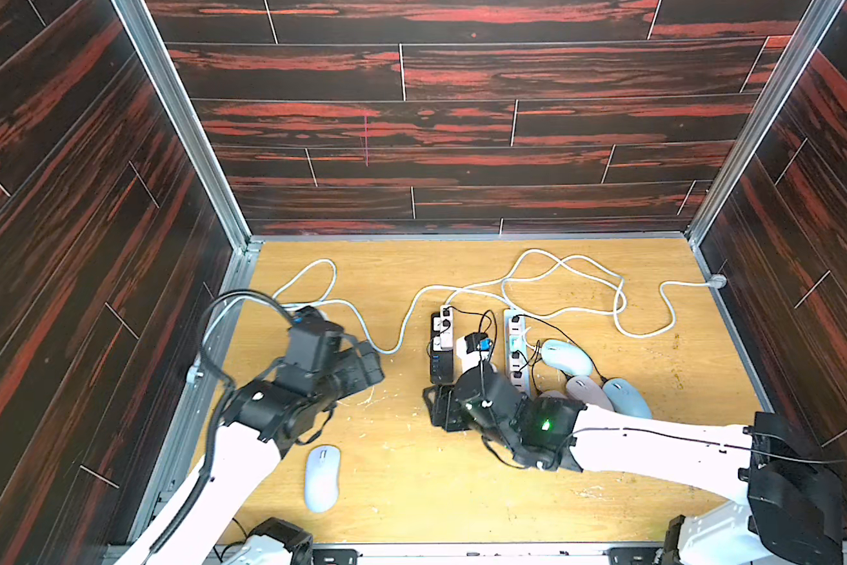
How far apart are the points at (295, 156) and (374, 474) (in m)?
0.692
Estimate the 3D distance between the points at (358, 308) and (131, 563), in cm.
69.9
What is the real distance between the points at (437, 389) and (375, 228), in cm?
63.0
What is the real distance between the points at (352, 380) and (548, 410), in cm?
28.5
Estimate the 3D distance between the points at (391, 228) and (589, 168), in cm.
51.2
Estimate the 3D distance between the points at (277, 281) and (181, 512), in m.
0.753
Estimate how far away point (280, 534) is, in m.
0.662
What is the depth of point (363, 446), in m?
0.890
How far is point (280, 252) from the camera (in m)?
1.216
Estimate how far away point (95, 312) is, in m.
0.752
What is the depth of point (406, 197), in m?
1.152
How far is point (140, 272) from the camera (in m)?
0.864
